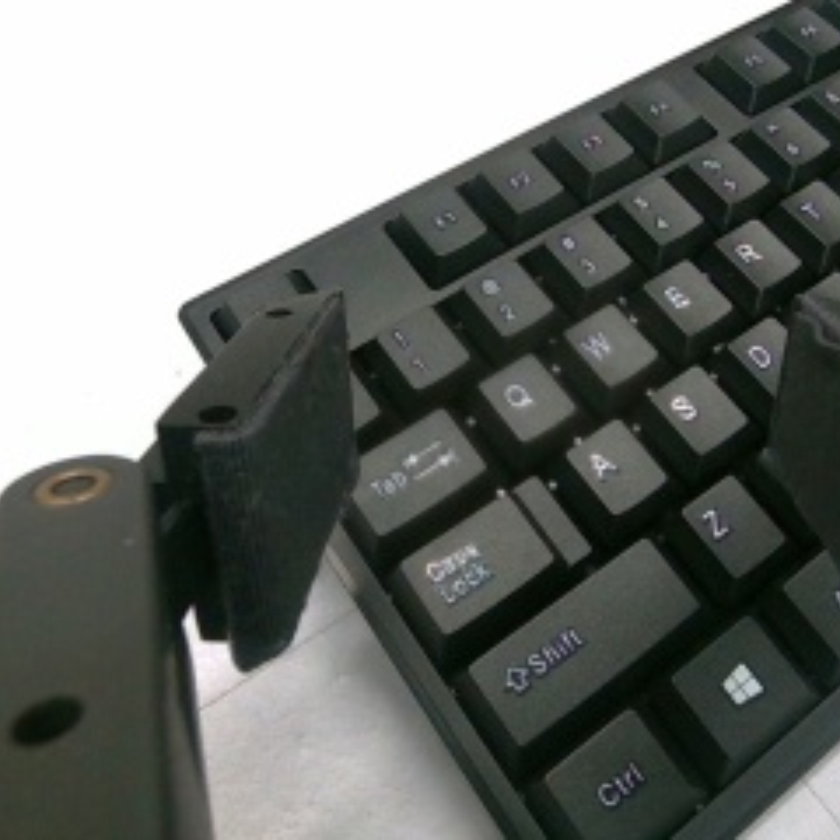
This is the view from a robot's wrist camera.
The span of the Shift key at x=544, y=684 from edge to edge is 0.6 inches.
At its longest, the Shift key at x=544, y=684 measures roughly 1.5 inches.
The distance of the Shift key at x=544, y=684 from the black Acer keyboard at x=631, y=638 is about 0.6 inches.
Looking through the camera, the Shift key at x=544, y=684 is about 4.4 inches away.
